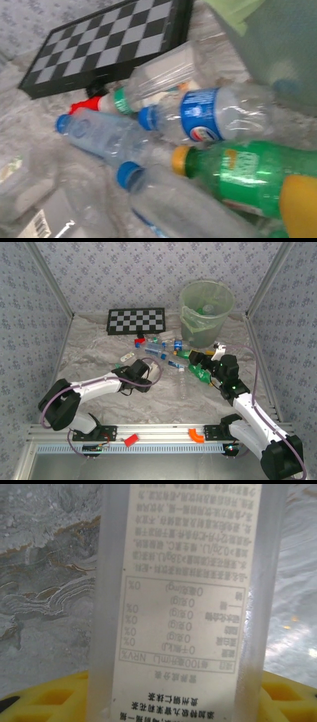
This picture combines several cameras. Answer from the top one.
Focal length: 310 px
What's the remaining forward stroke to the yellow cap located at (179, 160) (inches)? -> 6.5 in
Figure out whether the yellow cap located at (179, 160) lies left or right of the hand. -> right
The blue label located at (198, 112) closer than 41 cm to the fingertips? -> yep
